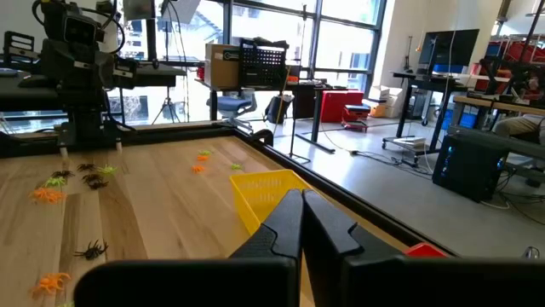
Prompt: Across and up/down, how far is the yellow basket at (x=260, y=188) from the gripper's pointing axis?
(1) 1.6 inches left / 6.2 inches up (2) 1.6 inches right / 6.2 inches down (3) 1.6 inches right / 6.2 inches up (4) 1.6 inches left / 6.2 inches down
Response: 4

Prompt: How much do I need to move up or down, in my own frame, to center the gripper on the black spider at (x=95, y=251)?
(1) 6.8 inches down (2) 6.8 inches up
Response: 1

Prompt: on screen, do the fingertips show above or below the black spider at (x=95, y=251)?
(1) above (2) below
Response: 1

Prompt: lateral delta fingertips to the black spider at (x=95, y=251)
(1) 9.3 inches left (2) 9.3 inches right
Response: 1

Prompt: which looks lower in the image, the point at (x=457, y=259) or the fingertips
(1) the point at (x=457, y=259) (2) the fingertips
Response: 1

